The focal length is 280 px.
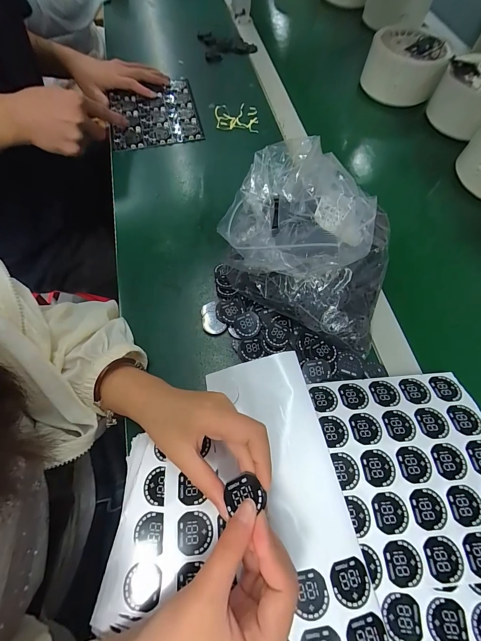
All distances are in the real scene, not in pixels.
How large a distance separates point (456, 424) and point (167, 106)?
0.644 metres

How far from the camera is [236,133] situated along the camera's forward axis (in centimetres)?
50.7

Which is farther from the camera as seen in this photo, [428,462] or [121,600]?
[428,462]

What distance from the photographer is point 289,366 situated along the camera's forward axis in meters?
0.291

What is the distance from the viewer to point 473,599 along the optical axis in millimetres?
214

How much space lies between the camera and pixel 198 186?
45.4 centimetres

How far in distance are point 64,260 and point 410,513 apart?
653 mm

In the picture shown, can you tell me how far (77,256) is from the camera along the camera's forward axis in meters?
0.566

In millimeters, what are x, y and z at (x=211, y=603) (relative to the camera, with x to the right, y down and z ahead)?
(-17, 165, 165)

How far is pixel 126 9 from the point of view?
728mm

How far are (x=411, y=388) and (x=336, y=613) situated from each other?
200 mm

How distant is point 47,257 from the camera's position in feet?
1.807

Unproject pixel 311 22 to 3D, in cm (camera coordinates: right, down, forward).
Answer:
(20.0, -83.5, 79.7)

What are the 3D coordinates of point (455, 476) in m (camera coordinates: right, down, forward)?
(0.188, 0.136, 0.249)

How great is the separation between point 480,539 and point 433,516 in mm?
37

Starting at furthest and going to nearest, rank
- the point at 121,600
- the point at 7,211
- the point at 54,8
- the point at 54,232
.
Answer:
the point at 54,8 > the point at 54,232 > the point at 7,211 > the point at 121,600

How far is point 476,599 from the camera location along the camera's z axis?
0.214 meters

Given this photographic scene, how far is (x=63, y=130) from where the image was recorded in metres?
0.402

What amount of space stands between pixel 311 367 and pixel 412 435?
0.366 ft

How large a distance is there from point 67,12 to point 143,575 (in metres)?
1.061

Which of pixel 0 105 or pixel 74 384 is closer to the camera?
pixel 74 384

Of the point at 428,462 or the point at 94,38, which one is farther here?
the point at 94,38

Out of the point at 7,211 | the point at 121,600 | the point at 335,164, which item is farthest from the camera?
the point at 7,211
